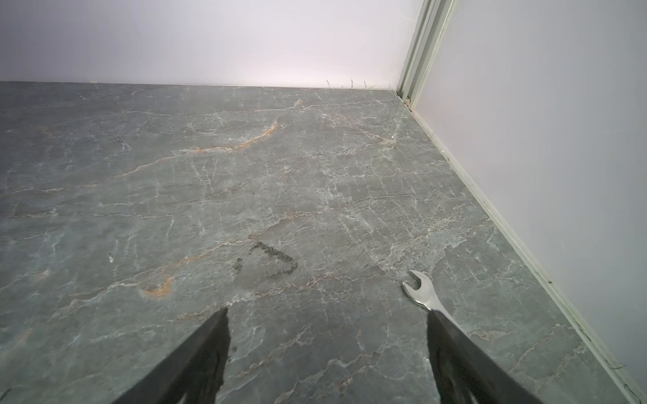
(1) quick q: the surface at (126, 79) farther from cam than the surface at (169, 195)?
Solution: Yes.
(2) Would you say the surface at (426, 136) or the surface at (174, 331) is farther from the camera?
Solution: surface at (426, 136)
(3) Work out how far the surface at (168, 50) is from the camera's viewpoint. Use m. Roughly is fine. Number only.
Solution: 0.35
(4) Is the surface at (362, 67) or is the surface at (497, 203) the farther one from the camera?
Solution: surface at (362, 67)
